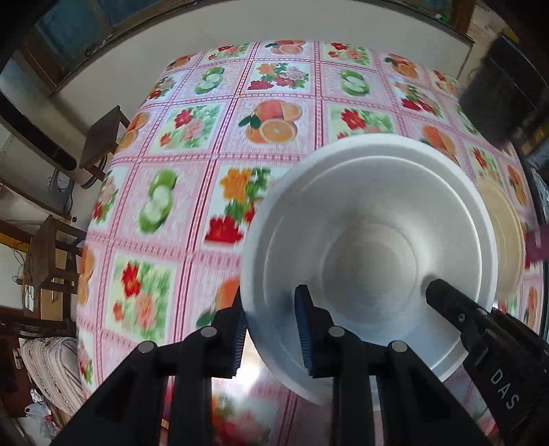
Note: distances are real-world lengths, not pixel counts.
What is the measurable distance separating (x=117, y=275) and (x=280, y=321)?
21.4cm

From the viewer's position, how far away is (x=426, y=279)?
125 millimetres

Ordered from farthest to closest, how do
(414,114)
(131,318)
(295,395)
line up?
(414,114), (131,318), (295,395)

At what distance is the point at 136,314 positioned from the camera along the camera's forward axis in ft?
0.633

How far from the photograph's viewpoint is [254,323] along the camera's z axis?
10.2cm

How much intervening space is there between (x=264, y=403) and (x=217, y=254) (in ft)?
0.521

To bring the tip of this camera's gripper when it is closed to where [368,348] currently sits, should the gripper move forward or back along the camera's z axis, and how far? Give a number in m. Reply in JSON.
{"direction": "back", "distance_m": 0.061}

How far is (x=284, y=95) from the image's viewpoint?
25.7 centimetres

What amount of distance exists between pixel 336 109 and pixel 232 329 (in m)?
0.287

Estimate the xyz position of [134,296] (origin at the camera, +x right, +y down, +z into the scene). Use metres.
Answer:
(-0.157, 0.069, 0.199)

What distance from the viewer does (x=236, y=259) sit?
200mm

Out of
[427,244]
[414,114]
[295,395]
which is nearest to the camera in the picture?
[427,244]

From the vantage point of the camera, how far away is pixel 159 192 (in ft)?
0.760

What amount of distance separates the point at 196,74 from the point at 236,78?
0.097 m

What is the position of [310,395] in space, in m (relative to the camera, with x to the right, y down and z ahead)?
(0.020, 0.082, 0.084)

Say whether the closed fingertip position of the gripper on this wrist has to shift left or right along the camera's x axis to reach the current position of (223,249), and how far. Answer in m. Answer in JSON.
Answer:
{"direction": "left", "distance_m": 0.046}

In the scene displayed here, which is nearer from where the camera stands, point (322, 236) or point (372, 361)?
point (372, 361)

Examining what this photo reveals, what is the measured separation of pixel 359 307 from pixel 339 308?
0.60 inches

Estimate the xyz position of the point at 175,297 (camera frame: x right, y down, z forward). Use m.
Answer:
(-0.098, 0.063, 0.195)

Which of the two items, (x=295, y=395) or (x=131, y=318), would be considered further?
(x=131, y=318)

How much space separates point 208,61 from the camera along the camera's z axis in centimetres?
31.0

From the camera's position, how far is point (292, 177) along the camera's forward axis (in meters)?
0.108

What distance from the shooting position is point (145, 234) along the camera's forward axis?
0.715ft

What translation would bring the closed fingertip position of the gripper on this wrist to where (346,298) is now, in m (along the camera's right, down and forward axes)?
(0.054, 0.009, 0.008)

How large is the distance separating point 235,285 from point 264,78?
1.040 ft

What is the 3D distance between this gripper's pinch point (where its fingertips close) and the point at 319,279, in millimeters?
37
